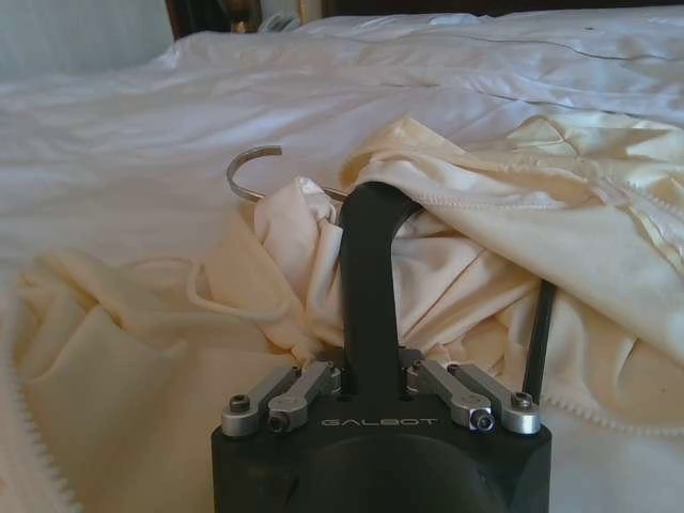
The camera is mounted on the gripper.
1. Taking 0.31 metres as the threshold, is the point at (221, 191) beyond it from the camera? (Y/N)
Y.
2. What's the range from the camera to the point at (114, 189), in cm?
It's about 41.9 centimetres away.
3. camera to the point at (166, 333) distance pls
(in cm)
It's 21.5 centimetres away.
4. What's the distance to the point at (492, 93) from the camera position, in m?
Looks like 0.652 metres.
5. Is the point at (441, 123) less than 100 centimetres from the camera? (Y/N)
Y.
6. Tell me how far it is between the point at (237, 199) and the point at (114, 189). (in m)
approx 0.137 metres
